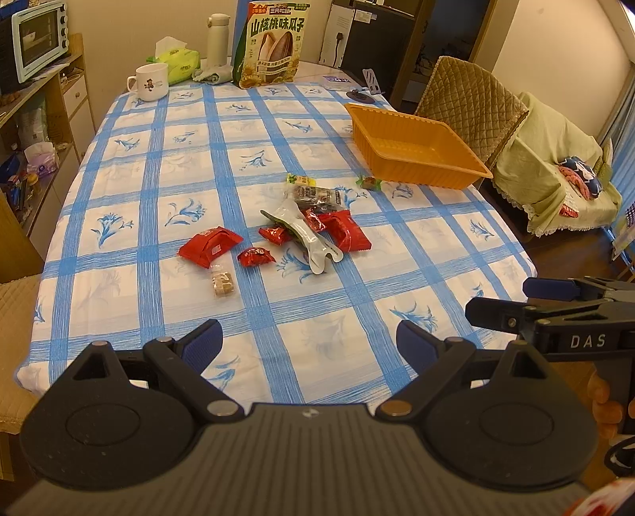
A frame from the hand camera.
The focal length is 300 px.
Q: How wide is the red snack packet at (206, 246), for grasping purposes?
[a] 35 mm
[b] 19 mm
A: a
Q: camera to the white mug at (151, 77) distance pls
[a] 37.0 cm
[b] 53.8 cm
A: b
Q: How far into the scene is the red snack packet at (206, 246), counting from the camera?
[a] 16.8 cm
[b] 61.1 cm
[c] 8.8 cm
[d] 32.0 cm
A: d
